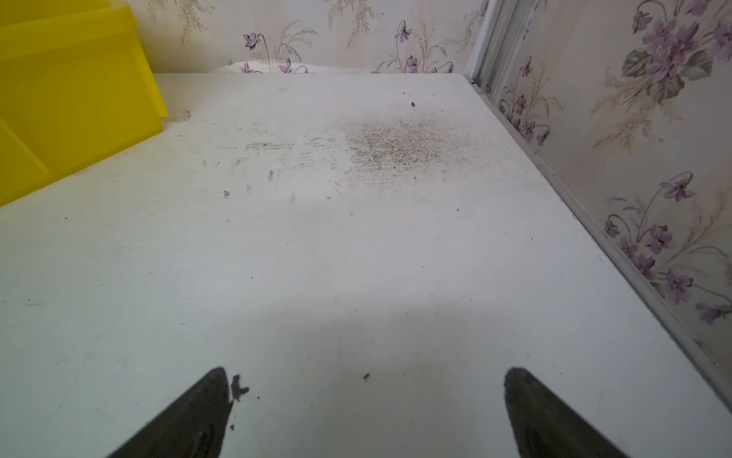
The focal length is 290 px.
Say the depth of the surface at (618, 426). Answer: About 15.7 centimetres.
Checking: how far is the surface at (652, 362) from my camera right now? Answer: The depth is 17.9 centimetres.
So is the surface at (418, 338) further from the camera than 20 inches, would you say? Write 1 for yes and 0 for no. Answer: 0
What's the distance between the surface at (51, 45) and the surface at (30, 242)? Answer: approx 12.5 centimetres
